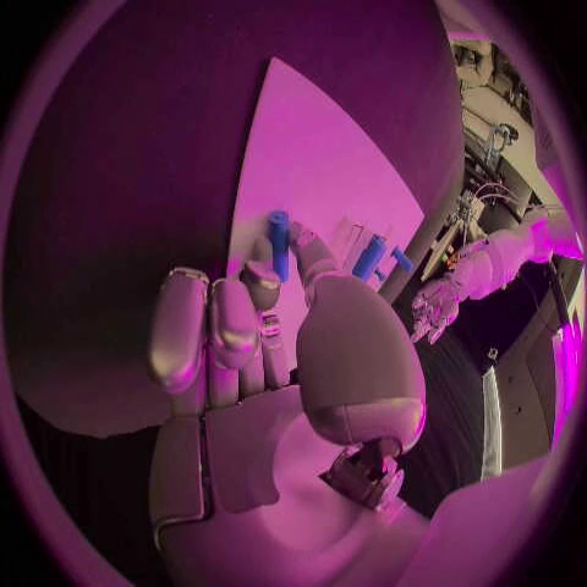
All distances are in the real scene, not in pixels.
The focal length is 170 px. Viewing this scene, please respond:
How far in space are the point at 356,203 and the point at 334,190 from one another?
0.041 meters

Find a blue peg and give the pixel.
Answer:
(278, 242)

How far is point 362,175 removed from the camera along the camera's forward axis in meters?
0.144

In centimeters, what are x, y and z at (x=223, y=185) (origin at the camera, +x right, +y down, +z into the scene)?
(-4.2, -5.4, 9.1)

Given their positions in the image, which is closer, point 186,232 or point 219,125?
point 219,125

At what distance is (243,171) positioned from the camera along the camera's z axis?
0.301ft

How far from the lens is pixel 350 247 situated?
20.0cm

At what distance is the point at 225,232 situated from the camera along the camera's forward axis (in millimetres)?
113

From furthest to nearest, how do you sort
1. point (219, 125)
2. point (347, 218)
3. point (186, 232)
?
point (347, 218) > point (186, 232) > point (219, 125)

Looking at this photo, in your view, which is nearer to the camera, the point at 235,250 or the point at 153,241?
the point at 153,241

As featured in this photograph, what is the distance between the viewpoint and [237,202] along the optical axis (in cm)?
10.2

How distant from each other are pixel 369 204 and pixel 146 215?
0.713ft

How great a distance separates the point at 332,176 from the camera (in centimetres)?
12.8

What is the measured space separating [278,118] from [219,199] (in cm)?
5.6

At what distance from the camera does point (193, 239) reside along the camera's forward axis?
0.101 metres

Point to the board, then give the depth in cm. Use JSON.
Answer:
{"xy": [318, 160], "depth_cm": 11.3}

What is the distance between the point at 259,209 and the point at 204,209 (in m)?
0.039

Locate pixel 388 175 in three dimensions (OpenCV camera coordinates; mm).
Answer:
(120, -116, 163)

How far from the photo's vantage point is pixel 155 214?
7.6 centimetres
